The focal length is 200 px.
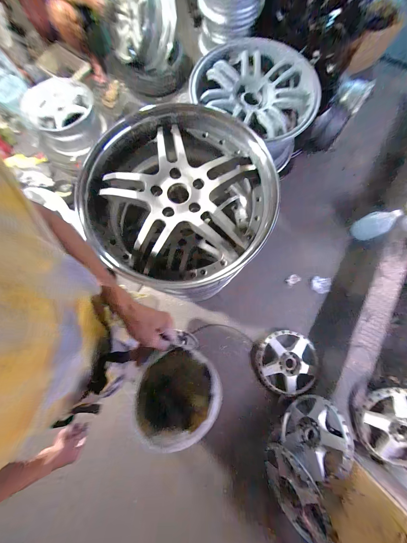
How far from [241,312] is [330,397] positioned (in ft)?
2.265

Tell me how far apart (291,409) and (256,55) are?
1664mm

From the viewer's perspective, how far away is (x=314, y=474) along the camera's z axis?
0.883m

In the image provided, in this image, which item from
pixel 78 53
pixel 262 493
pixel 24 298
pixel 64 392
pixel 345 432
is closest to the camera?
pixel 24 298

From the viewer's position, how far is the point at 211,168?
1.652 feet

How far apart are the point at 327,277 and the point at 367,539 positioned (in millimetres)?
1143

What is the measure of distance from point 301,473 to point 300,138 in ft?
6.303

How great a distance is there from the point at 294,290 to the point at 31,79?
235.3 cm

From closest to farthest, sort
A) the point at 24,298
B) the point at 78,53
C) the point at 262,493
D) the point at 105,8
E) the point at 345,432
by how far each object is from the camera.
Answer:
the point at 24,298
the point at 345,432
the point at 262,493
the point at 105,8
the point at 78,53

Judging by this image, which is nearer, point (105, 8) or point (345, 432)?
point (345, 432)

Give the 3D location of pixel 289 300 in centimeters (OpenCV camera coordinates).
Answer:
(59.9, 19.9, 137.8)

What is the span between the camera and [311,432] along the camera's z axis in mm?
997

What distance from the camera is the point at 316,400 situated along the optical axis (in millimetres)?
1082

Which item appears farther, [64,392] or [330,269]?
[330,269]

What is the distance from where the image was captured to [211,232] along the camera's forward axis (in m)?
0.476

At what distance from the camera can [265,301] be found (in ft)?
4.804

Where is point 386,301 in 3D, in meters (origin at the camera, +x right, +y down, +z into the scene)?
(1.059, 0.172, 1.149)

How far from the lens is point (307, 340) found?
1.227m

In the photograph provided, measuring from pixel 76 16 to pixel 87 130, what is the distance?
763 millimetres

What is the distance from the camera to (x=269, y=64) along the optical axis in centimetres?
77.0

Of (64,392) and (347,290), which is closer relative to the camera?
(64,392)

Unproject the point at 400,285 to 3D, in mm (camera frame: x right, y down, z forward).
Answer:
(1189, 83, 1203)

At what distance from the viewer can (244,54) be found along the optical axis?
74.8 cm
